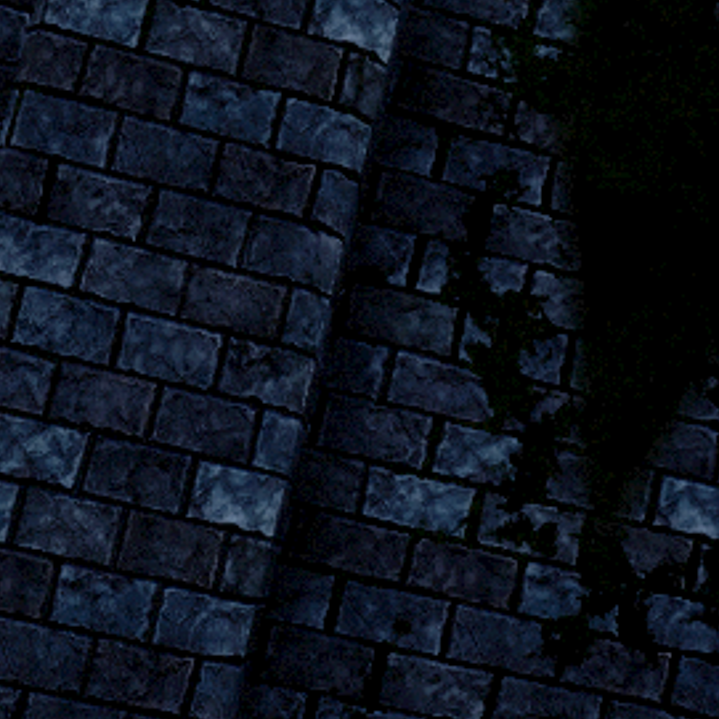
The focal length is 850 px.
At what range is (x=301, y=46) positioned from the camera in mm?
2824

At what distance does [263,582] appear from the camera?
252 centimetres

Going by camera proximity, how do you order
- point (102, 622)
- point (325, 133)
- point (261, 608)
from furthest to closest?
point (325, 133) → point (261, 608) → point (102, 622)

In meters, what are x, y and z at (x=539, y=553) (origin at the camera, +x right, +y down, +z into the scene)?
(0.60, 0.64, 2.70)

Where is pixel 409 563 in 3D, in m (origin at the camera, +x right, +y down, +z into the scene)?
(0.17, 0.67, 2.70)

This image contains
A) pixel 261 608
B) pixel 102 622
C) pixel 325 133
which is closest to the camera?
pixel 102 622

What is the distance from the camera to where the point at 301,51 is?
2.82 metres

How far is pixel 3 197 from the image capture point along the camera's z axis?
107 inches

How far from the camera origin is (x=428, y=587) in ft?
8.77

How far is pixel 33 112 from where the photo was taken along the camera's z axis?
2.77 m

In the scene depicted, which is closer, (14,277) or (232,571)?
(232,571)

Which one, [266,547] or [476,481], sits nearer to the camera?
[266,547]

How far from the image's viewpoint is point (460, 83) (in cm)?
312

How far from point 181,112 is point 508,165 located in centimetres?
106

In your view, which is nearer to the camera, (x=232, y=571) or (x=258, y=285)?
(x=232, y=571)

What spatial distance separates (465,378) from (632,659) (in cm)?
109

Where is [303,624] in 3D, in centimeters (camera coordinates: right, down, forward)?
(-18, 86, 265)

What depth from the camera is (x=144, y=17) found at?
9.34ft

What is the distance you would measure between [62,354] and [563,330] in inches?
61.7

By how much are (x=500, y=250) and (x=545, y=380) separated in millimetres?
465

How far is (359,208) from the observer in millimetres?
2957

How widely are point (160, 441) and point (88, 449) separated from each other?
200 mm

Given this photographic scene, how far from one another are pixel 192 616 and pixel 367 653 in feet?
1.94
